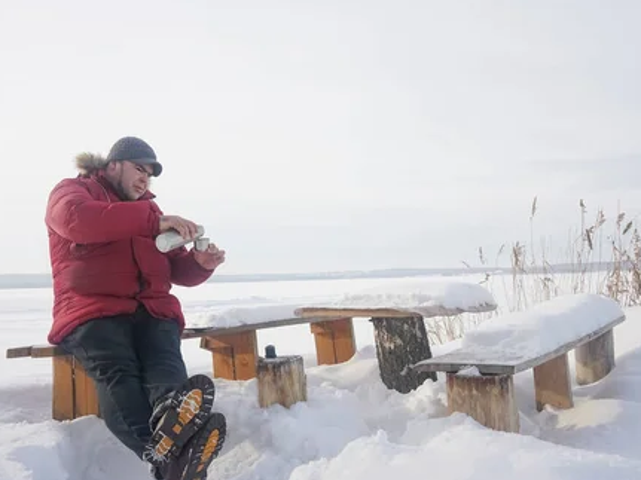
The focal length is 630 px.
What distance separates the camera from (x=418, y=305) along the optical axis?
128 inches

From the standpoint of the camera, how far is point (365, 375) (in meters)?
3.94

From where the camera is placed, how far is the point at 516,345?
8.85 ft

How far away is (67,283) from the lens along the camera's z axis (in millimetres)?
2758

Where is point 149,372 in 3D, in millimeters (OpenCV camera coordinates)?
(-713, 551, 2645)

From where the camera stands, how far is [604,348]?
363 cm

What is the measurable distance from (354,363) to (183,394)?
214cm

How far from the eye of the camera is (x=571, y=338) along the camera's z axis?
288 cm

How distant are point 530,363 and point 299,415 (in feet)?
3.64

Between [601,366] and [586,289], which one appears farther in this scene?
[586,289]

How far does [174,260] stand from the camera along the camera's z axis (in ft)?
10.7

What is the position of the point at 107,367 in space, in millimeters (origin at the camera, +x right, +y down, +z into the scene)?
(-864, 519, 2572)

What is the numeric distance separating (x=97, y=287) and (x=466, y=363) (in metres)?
1.59

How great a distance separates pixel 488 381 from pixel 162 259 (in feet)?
5.16

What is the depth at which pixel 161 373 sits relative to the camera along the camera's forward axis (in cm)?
262

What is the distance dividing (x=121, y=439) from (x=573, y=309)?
224 centimetres

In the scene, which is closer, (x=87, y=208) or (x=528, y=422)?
(x=87, y=208)

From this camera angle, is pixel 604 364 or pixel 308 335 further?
pixel 308 335

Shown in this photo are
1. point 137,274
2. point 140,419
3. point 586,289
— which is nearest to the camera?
point 140,419

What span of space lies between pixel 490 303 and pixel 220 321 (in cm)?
147

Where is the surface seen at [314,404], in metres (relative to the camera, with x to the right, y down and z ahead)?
(-0.03, 0.81, 3.13)

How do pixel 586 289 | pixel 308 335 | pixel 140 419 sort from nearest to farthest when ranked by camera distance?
pixel 140 419 < pixel 586 289 < pixel 308 335

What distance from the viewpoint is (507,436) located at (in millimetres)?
2234
